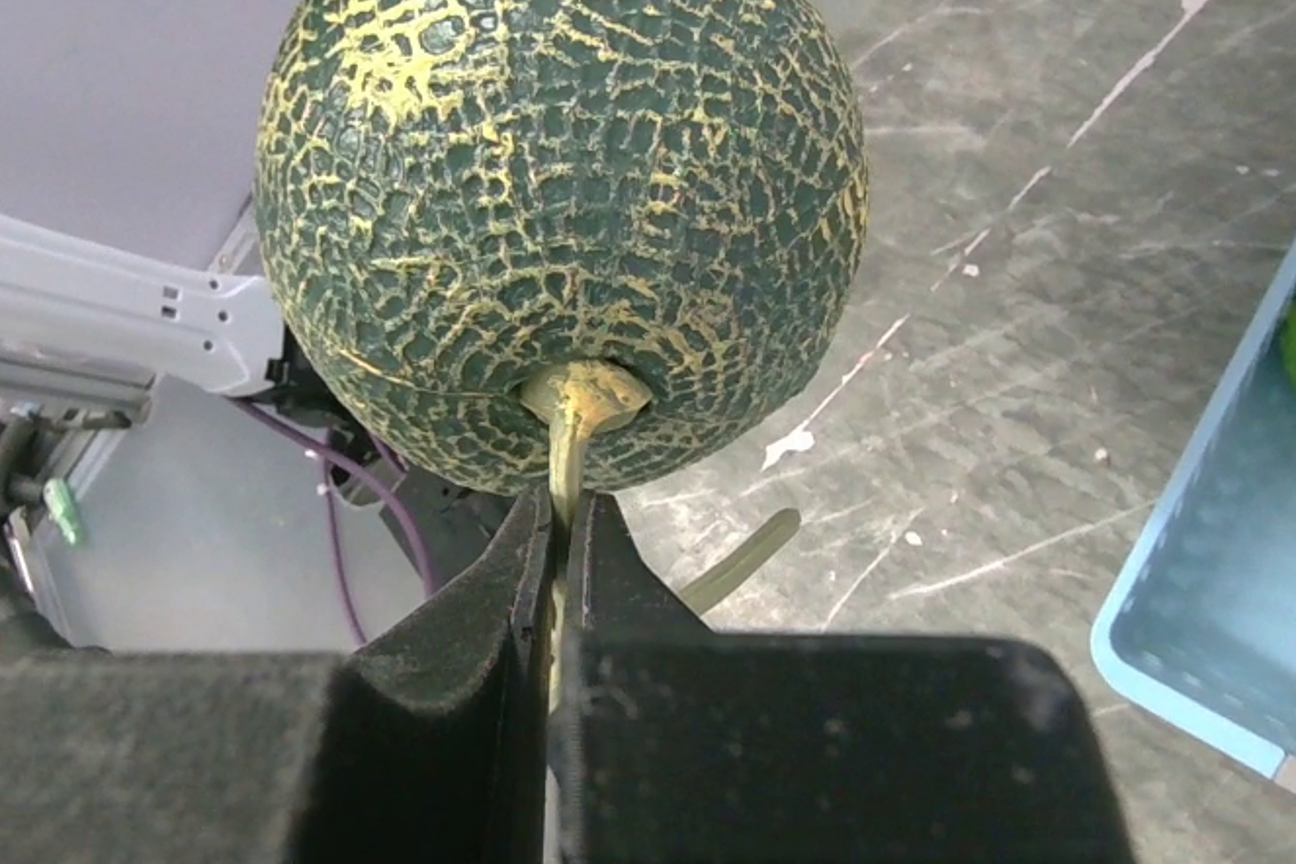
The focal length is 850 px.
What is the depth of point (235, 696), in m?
0.032
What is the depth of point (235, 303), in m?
0.473
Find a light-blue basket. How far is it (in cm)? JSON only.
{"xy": [1257, 630], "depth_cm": 35.3}
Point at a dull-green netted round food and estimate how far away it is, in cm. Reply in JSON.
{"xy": [560, 188], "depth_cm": 11.2}
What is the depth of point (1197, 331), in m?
0.385
